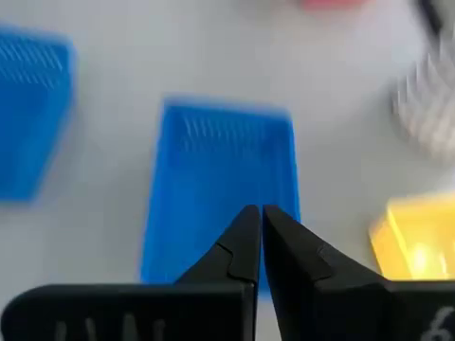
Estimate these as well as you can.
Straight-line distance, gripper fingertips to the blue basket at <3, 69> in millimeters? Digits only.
314
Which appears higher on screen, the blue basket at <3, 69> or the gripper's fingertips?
the blue basket at <3, 69>
